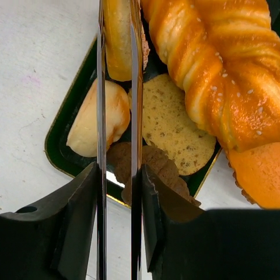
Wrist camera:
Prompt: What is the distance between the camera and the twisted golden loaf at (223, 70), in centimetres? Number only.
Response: 20.4

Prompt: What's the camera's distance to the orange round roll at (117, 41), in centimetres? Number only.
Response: 15.0

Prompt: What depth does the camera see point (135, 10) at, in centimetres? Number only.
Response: 14.9

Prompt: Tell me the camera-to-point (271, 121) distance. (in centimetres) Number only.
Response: 18.2

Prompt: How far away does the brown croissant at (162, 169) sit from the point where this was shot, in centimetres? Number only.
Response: 21.6

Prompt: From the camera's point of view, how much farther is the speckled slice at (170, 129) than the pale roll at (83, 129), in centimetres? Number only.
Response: 4.7

